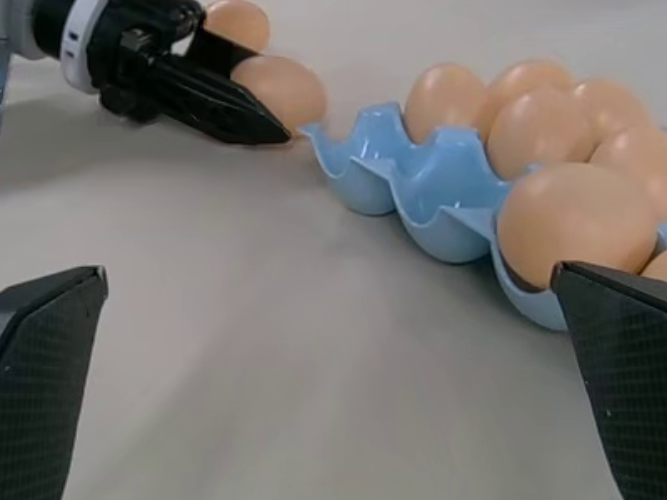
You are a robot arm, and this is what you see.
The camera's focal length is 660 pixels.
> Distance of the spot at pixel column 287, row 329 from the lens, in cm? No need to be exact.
22 centimeters, roughly.
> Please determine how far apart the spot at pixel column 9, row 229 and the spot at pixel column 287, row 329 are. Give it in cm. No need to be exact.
approx 13 centimeters
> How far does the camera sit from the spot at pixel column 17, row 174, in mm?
The depth is 296 millimeters.
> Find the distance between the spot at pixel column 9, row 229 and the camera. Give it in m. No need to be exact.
Estimated at 0.26 meters.
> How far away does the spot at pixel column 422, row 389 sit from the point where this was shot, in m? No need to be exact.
Roughly 0.20 meters.
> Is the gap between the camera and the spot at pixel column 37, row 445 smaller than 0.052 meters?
No
